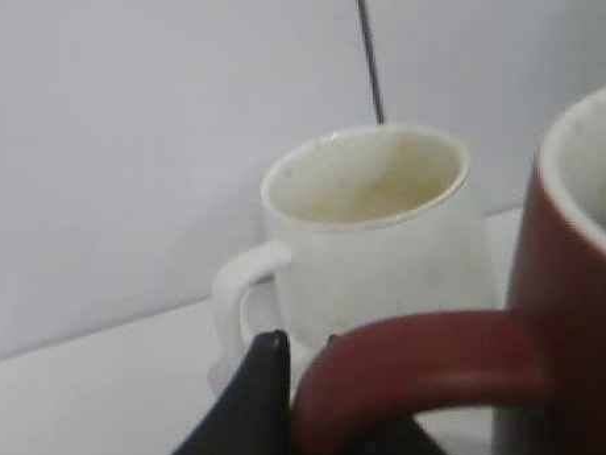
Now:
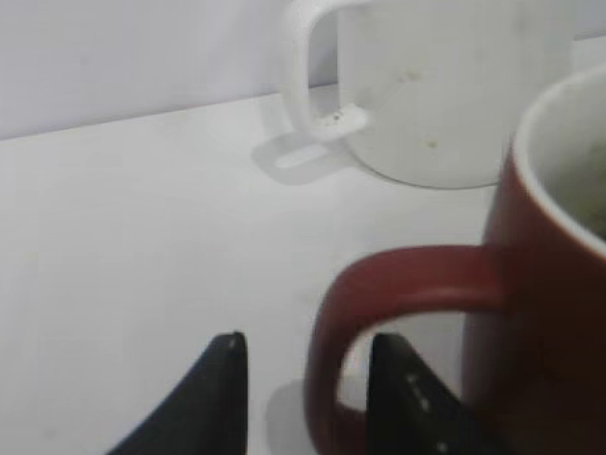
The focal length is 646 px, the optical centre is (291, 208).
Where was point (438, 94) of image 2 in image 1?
hidden
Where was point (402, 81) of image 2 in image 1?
[332, 326]
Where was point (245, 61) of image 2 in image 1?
[199, 269]
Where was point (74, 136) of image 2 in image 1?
[39, 361]
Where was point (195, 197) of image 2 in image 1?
[153, 437]
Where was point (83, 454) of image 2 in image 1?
out of view
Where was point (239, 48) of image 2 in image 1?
[192, 258]
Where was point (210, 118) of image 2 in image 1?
[169, 329]
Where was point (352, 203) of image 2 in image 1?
hidden
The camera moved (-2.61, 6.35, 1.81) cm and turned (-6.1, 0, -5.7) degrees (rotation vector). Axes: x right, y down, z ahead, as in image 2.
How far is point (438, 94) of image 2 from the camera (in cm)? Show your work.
Same point in image 1: hidden, so can't triangulate
Depth by eye ≈ 22.3 cm
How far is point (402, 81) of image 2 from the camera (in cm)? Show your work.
Same point in image 1: (332, 326)
Lens distortion: small
Corrected for the turn = (332, 326) rotated by (6.1, 0, 5.7) degrees = (323, 260)
Disparity in y = 260 - 81 = 179 px
Pixels from centre = 260 - 208 = 52 px
Depth = (focal length × move down - pixels from centre × move ahead) / disparity = (646 × 6.35 - 52 × 1.81) / 179 = (4102.1 - 94.12) / 179 = 4007.98 / 179 = 22.4 cm
